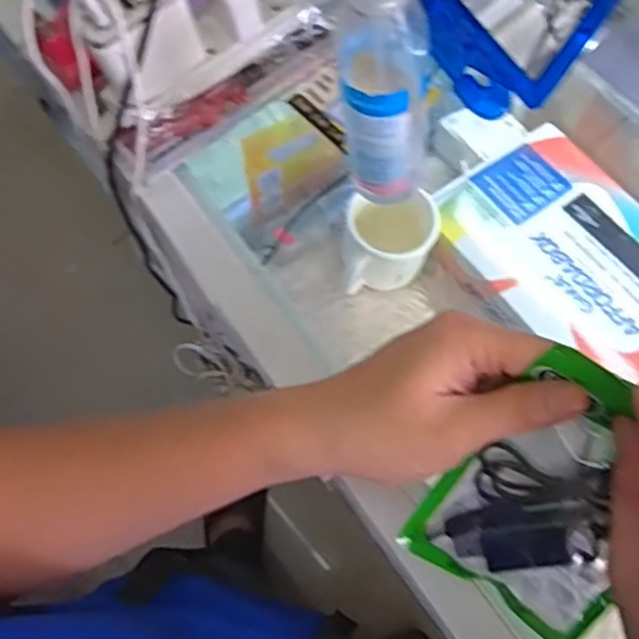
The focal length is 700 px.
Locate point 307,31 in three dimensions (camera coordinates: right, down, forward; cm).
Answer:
(-0.8, -20.4, 48.5)

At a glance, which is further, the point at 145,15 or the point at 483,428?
the point at 145,15

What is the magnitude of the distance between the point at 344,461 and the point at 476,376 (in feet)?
0.230

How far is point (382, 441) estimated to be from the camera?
31.3 cm

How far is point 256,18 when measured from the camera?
46.1 centimetres

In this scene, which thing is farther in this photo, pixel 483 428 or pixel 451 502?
pixel 451 502

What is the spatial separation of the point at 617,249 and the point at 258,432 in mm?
454

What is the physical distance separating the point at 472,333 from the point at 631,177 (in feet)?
1.523

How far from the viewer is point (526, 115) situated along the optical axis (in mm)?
726

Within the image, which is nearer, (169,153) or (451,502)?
(451,502)

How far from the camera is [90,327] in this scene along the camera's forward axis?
194.0 cm

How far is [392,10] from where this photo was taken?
1.008 feet

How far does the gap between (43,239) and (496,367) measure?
68.27 inches

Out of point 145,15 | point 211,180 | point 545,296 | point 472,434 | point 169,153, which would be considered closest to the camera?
point 472,434

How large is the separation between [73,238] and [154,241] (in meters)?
1.413

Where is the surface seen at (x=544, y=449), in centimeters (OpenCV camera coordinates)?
(10.5, 5.9, 32.4)

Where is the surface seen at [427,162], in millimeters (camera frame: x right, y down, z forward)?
(117, -169, 734)

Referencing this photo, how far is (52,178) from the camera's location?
183.5 cm

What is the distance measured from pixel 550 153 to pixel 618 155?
68 millimetres

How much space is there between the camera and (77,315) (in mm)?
1918

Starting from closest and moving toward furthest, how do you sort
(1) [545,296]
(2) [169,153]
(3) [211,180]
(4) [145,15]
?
(4) [145,15] < (2) [169,153] < (1) [545,296] < (3) [211,180]

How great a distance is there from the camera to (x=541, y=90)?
422 mm

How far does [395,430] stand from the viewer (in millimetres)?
310
